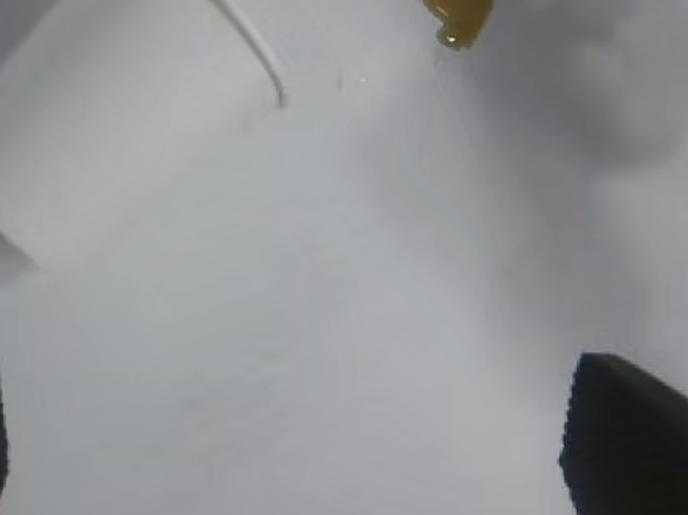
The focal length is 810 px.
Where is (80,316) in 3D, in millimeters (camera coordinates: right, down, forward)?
(-80, 18, 243)

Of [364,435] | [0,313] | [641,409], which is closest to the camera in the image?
[641,409]

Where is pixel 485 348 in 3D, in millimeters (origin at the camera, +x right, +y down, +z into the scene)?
(53, 34, 313)

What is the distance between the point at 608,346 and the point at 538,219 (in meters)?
0.06

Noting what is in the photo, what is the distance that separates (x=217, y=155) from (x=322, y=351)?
0.08 meters

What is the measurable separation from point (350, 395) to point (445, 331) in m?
0.04

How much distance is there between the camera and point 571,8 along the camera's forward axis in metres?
0.32

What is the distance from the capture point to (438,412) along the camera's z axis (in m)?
0.30

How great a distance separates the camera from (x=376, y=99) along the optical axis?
0.28 m

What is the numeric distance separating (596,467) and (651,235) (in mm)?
247

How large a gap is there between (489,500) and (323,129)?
155 mm

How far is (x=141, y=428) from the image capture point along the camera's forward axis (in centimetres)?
25.3

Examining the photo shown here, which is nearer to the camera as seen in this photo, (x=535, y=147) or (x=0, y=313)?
(x=0, y=313)

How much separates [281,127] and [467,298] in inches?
3.84

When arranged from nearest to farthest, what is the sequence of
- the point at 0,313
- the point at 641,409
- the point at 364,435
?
the point at 641,409, the point at 0,313, the point at 364,435

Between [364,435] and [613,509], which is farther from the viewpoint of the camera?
[364,435]

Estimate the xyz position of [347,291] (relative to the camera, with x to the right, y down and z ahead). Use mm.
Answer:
(1, 12, 283)

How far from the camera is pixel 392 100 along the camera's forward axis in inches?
11.29

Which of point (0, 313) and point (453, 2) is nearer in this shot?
point (0, 313)

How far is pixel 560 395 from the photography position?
1.086 feet

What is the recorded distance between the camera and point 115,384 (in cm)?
24.9

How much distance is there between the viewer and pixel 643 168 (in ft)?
1.11

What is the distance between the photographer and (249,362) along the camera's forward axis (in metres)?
0.27
